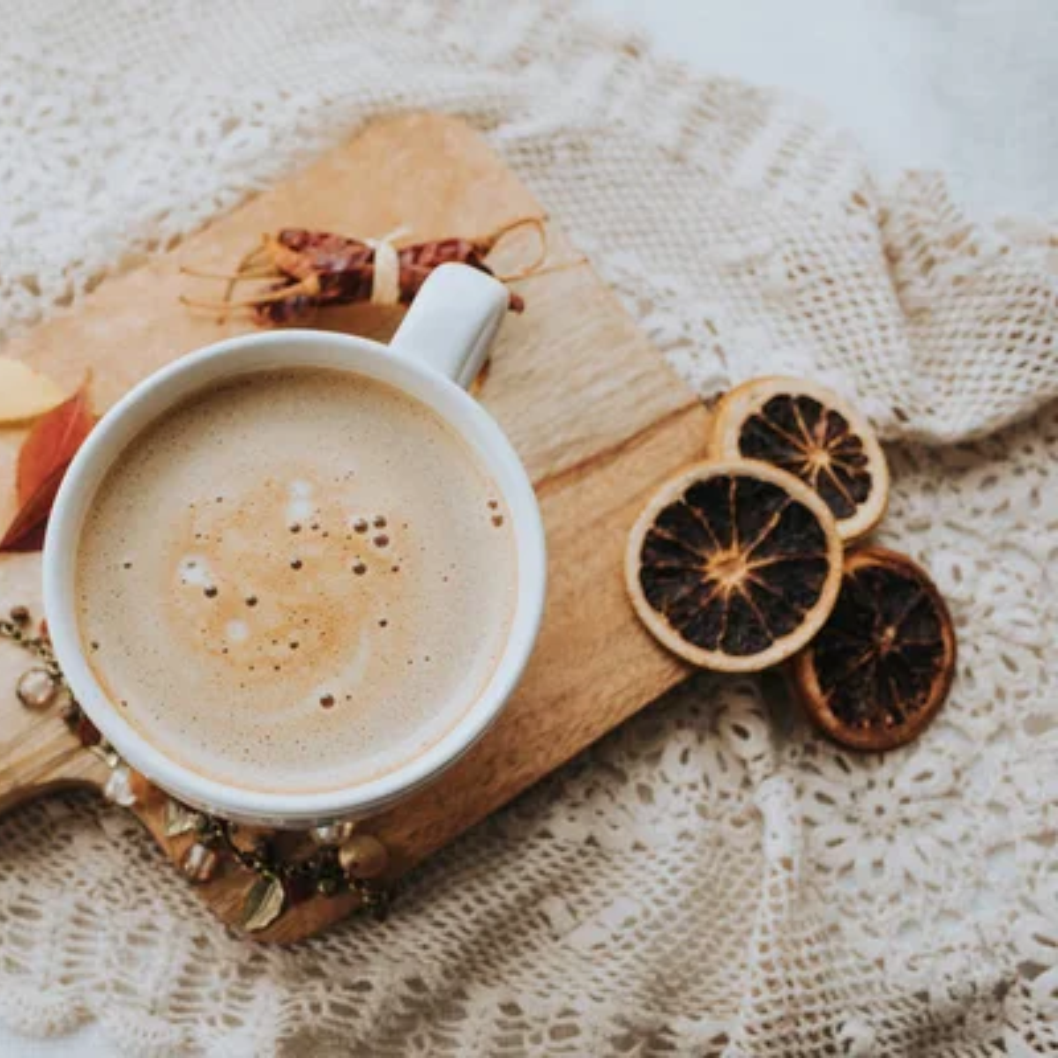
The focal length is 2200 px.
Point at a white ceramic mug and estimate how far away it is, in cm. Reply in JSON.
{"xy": [421, 376], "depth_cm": 46.6}
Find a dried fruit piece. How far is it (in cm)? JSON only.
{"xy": [733, 564], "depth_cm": 50.2}
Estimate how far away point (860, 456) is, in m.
0.520
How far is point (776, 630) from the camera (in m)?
0.502
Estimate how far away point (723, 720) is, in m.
0.522
